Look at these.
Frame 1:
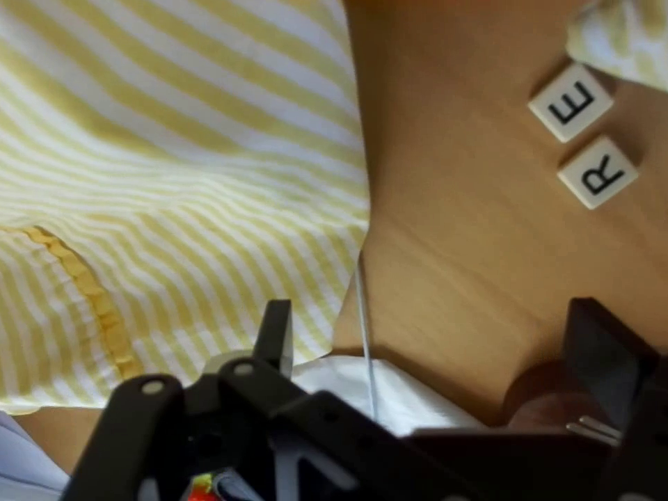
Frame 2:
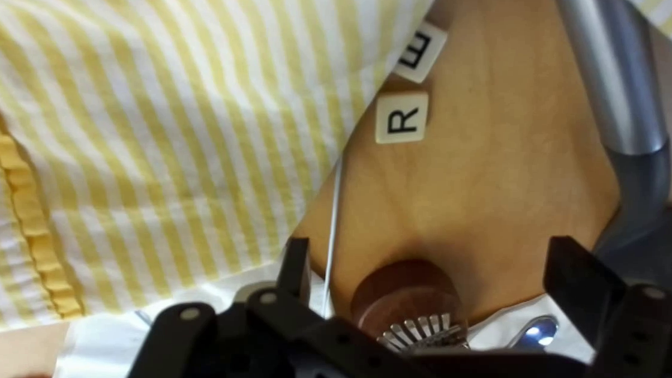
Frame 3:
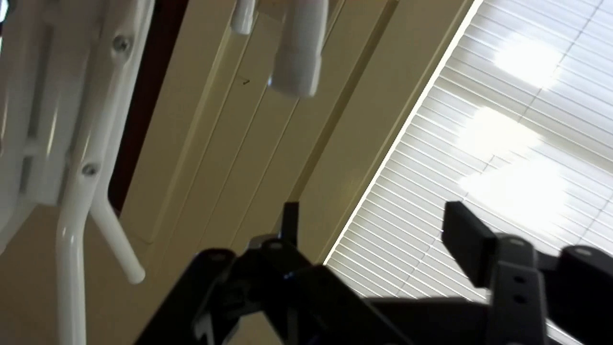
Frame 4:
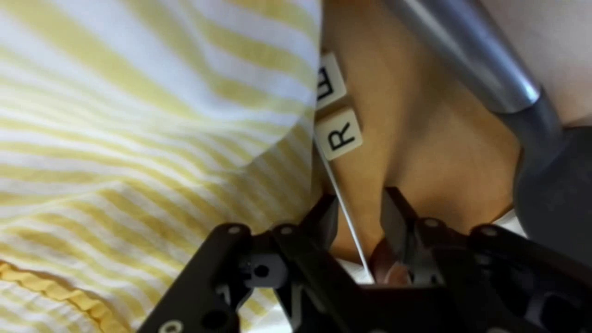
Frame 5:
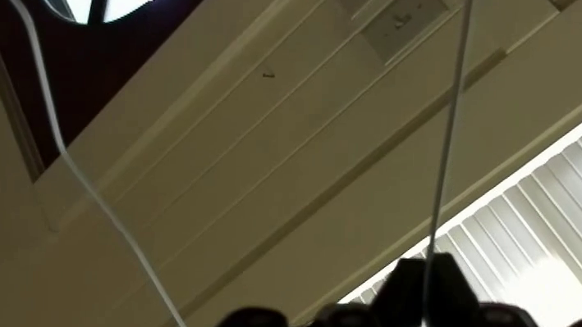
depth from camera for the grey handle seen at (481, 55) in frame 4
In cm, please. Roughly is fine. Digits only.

13

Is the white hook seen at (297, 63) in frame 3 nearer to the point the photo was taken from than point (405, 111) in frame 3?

yes

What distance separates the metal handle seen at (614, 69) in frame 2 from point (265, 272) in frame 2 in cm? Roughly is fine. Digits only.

15

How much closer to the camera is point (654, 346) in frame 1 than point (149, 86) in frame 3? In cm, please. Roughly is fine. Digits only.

73

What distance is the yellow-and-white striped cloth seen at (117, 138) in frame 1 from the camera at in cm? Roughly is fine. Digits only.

9

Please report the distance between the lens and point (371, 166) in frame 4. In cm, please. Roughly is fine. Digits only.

16

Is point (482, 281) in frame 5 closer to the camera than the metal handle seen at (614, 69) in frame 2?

no

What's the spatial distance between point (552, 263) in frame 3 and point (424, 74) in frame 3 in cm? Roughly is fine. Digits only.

65

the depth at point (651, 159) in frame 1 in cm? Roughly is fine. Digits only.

17

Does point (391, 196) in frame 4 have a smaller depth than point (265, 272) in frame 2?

yes

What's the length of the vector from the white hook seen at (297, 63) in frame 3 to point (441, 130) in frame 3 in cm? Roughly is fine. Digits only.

66

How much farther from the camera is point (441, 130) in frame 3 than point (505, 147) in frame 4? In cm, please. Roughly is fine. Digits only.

55

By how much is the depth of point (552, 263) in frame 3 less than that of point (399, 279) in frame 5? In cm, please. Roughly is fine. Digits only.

3

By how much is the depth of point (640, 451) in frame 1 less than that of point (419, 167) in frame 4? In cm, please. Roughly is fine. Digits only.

9

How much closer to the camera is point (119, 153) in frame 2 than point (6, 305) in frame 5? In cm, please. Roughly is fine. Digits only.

108

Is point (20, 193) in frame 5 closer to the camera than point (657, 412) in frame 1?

no

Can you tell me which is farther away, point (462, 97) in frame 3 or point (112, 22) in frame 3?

point (462, 97) in frame 3

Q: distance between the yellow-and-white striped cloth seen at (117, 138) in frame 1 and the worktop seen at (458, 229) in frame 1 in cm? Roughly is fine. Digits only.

13

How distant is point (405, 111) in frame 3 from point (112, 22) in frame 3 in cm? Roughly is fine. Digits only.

63

